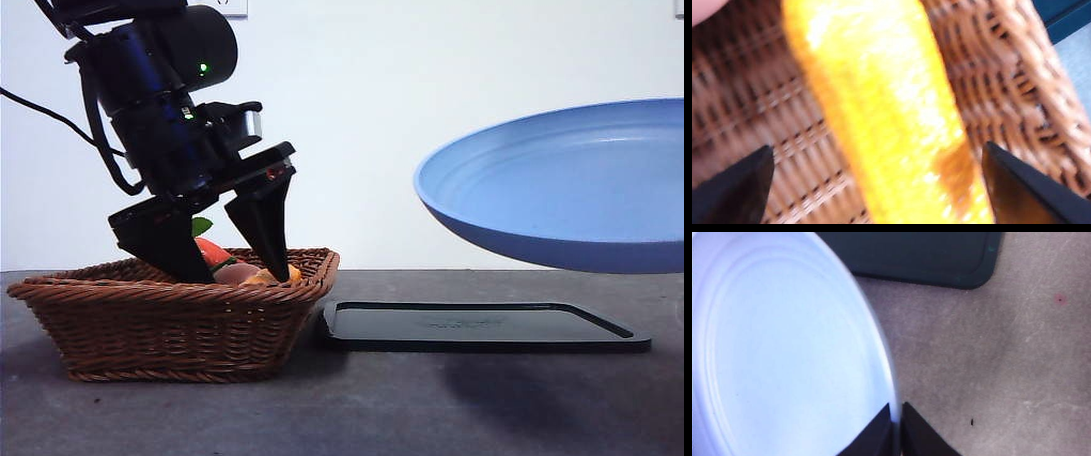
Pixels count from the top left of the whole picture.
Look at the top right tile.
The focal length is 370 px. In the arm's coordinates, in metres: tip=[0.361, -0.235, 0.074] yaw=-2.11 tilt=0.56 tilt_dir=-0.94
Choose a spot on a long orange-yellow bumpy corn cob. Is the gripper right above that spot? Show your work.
Long orange-yellow bumpy corn cob: at (885, 122)
Spot straight below the gripper: (882, 154)
Error right in the picture ≈ -0.001 m
Error up in the picture ≈ 0.010 m
Picture right, in the arm's axes = (cos(yaw), sin(yaw)) = (cos(-2.11), sin(-2.11)) = (-0.513, -0.858)
Picture up, in the arm's axes = (-sin(yaw), cos(yaw)) = (0.858, -0.513)
Move = error right × picture right + error up × picture up = -0.001 × (-0.513, -0.858) + 0.010 × (0.858, -0.513) = (0.009, -0.004) m
New position = tip + move = (0.361, -0.235) + (0.009, -0.004) = (0.370, -0.239) m
Length of the move = √(0.009² + (-0.004)²) = 0.010 m
Lined up (within 0.02 m)? 0.010 < 0.02, so yes
